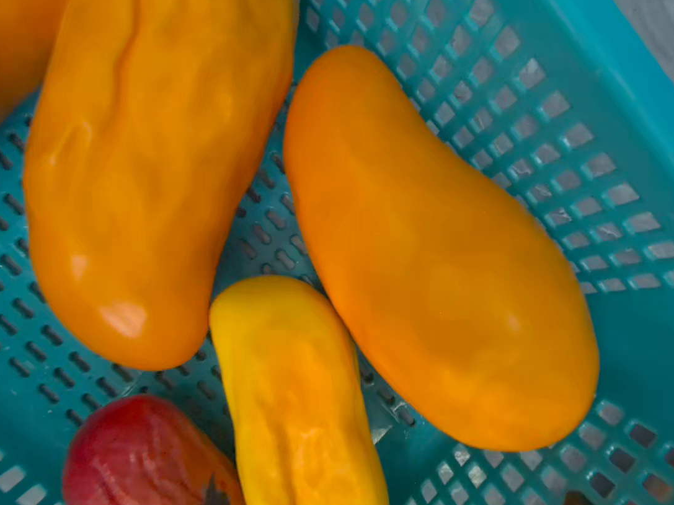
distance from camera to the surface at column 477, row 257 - 0.126 metres
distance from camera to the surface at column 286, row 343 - 0.151 metres
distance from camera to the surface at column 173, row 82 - 0.142 metres
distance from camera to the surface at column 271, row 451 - 0.147 metres
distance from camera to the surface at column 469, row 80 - 0.133 metres
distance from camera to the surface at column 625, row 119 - 0.098 metres
